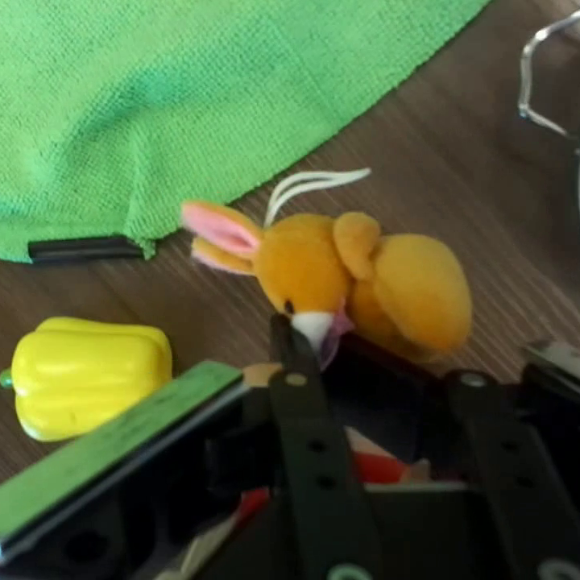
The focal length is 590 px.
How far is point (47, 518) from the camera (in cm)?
8.7
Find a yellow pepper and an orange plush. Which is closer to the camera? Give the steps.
Yellow pepper: pixel (89, 365), depth: about 21.8 cm
Orange plush: pixel (358, 280), depth: about 15.3 cm
Compare the depths: 15.3 < 21.8
Closer to the camera: orange plush
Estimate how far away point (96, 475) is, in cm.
9.6
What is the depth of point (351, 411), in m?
0.155
